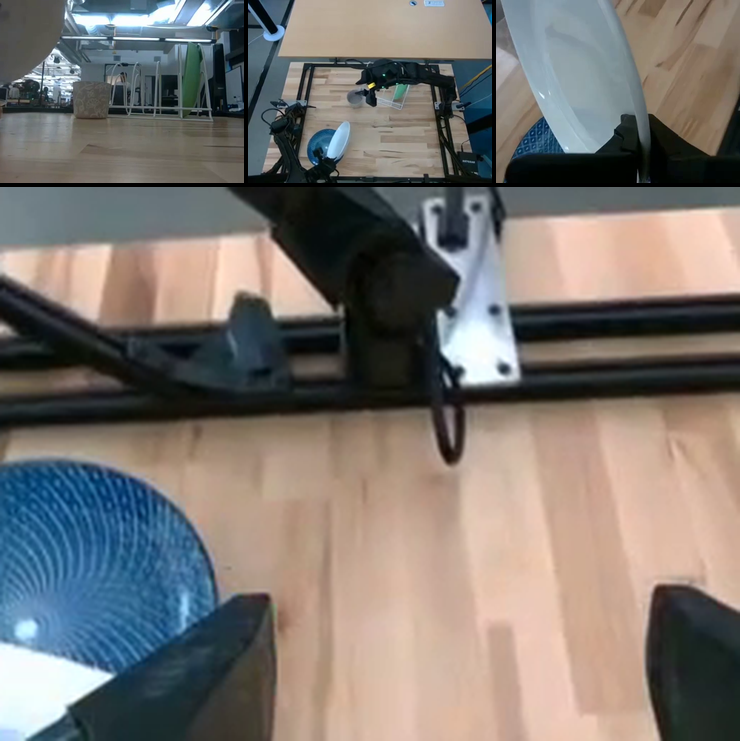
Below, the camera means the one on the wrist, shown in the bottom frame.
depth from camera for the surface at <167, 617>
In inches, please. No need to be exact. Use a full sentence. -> The camera is separated from the surface at <167, 617> by 20 in.
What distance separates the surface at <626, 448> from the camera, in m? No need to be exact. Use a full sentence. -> The camera is separated from the surface at <626, 448> by 0.60 m.
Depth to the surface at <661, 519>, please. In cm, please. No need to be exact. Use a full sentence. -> From the viewpoint of this photo, the surface at <661, 519> is 57 cm away.
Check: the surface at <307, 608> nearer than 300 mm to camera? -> no
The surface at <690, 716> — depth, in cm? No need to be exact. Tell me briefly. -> The depth of the surface at <690, 716> is 9 cm.
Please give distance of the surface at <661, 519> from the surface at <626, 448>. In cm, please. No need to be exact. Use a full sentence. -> The segment joining the surface at <661, 519> and the surface at <626, 448> has a length of 6 cm.
